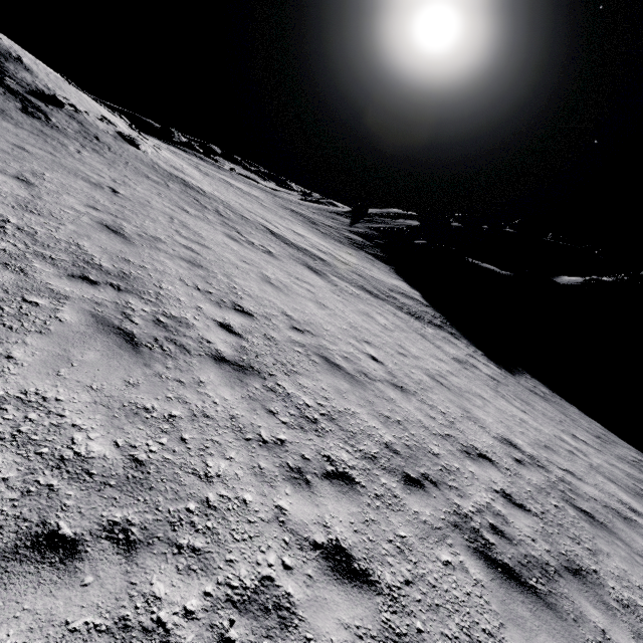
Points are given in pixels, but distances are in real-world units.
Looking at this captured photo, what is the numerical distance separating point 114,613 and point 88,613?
137 mm

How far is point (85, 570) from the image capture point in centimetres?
209

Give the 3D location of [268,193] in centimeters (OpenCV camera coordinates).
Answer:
(-868, -2108, 5291)

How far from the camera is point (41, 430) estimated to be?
8.93ft

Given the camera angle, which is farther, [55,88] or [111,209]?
[55,88]

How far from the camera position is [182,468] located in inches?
121

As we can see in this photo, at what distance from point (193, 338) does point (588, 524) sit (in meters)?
8.16

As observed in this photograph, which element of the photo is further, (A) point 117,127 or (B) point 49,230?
(A) point 117,127

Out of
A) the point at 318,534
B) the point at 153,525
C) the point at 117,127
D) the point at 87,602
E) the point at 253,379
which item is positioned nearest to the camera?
the point at 87,602

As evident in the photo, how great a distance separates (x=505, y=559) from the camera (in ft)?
13.9

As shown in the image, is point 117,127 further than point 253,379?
Yes

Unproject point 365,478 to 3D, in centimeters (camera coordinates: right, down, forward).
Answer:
(58, 207, 424)

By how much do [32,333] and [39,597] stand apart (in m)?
2.76

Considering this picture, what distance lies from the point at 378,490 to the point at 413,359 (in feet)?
21.8

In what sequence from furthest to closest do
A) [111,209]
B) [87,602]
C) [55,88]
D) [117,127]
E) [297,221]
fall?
1. [297,221]
2. [117,127]
3. [55,88]
4. [111,209]
5. [87,602]

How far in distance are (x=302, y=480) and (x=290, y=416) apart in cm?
107

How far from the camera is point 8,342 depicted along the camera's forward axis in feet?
10.9

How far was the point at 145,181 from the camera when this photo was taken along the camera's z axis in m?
14.0

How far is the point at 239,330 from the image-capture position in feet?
20.2

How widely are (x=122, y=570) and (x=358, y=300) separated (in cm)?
1277

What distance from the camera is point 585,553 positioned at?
530 cm

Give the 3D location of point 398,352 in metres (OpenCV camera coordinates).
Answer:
(2.44, 0.97, 10.23)

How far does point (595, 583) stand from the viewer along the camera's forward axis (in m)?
4.72
